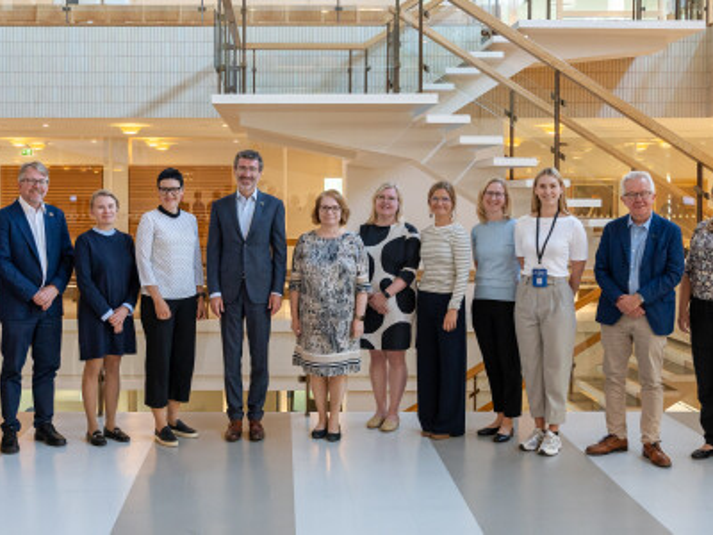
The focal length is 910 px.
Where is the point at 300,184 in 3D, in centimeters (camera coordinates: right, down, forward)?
(-91, -134, 1467)

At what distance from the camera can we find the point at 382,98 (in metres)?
8.03

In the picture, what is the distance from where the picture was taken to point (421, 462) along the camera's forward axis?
4681 millimetres

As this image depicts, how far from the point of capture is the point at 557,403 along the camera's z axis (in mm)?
4807

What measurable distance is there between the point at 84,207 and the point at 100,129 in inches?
90.8

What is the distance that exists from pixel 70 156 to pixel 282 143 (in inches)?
240

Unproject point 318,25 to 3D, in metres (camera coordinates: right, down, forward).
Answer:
(-0.44, -2.76, 10.37)

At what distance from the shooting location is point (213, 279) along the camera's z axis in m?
5.00

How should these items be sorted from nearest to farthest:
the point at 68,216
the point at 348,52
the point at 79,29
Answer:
the point at 348,52 → the point at 79,29 → the point at 68,216

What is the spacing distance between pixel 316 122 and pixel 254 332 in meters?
4.07

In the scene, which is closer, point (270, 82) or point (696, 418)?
point (696, 418)

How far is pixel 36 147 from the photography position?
14.7m

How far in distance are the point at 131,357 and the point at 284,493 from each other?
4498 millimetres

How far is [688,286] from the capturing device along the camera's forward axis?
4878mm

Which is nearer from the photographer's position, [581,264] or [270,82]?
[581,264]

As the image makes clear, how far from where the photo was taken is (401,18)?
824 cm

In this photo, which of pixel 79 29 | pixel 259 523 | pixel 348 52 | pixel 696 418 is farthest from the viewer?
pixel 79 29

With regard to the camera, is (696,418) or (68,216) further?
(68,216)

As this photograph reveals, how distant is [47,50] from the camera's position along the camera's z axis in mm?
11262

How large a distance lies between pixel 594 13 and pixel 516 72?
1973 millimetres

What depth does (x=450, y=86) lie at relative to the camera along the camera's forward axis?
8.10 meters

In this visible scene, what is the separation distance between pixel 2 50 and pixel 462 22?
6115mm

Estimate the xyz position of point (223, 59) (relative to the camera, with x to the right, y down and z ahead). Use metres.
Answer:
(-1.25, -1.95, 8.50)
